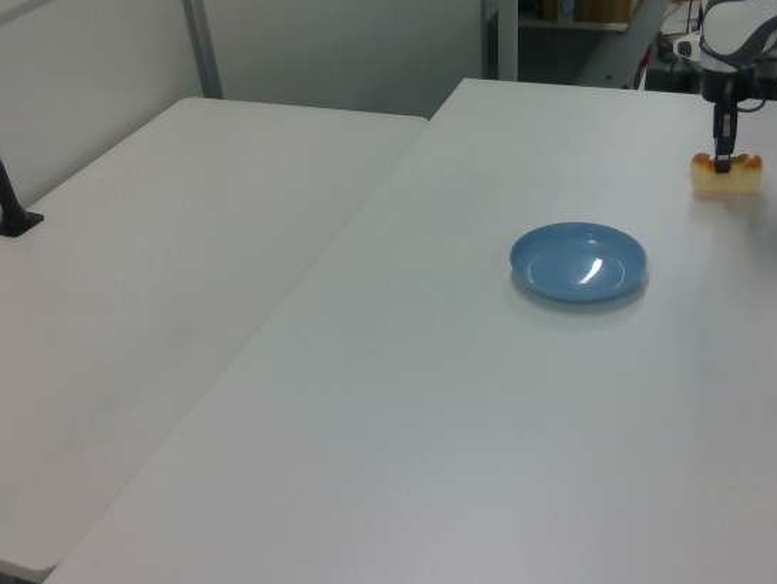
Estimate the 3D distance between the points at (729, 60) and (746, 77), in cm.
14.4
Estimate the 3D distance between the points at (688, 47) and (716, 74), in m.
0.062
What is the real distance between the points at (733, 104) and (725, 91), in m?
0.025
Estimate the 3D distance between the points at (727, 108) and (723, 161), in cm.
10.1
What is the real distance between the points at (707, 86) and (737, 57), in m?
0.168
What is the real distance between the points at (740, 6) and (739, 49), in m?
0.054
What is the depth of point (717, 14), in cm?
113.1
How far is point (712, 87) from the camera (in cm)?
130.9
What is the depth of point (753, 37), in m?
1.114
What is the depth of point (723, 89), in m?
1.300
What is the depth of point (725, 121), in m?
1.323
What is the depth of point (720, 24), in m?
1.131
